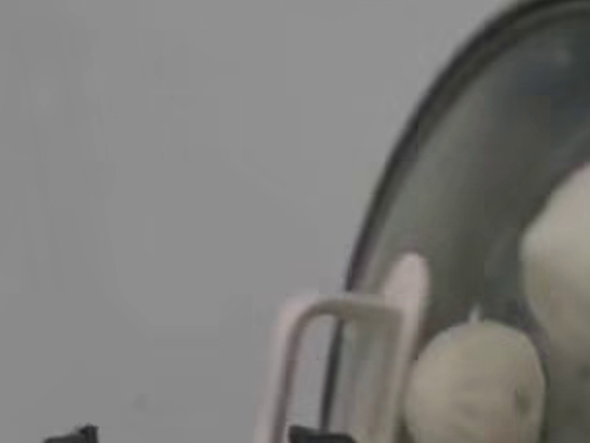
Point x=564, y=261 is at a depth of 246 millimeters.
From where the picture was taken, point x=452, y=255 is about 359 millimeters away.
The distance from the camera to point x=533, y=263 is 256 millimeters.
